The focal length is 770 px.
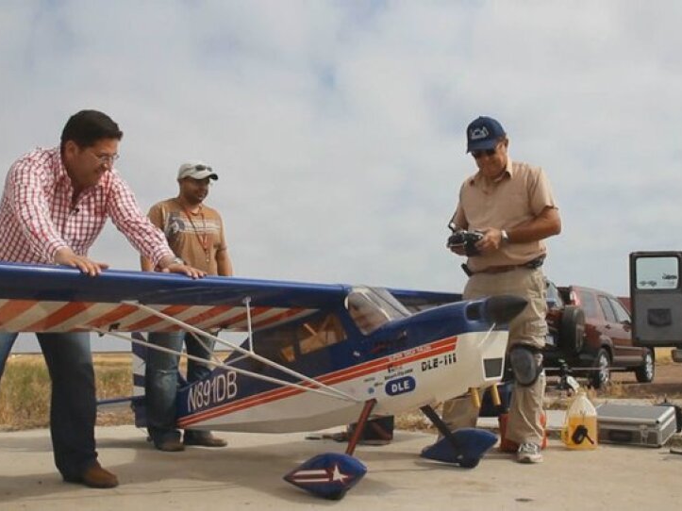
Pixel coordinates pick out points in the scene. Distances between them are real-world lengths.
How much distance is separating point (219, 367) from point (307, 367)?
2.01 feet

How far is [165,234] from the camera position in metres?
6.13

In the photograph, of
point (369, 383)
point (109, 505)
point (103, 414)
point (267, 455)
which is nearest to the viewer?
point (109, 505)

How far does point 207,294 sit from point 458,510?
192 centimetres

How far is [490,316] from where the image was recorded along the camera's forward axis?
4235mm

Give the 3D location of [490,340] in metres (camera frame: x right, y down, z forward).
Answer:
(0.82, 0.47, 4.26)

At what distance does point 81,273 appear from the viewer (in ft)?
12.6

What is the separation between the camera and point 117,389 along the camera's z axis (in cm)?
1185

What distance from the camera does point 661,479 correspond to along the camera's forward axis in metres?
4.44

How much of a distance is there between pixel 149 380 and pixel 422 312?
99.7 inches

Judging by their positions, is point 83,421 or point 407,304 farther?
point 407,304

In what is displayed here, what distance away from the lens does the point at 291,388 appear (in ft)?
16.8

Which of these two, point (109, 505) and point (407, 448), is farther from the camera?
point (407, 448)

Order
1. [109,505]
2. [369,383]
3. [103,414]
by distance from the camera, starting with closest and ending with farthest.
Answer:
[109,505]
[369,383]
[103,414]

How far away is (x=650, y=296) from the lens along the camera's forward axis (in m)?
11.2

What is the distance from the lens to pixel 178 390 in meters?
6.02

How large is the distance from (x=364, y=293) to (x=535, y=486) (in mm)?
1533

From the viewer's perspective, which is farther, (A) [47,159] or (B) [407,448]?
(B) [407,448]

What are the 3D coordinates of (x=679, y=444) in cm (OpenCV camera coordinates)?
(253, 141, 574)

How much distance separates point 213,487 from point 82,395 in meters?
0.91

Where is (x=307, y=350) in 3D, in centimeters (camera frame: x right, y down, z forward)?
(-22, 63, 510)

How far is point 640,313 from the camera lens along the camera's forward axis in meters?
11.2

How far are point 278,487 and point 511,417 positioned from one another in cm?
180
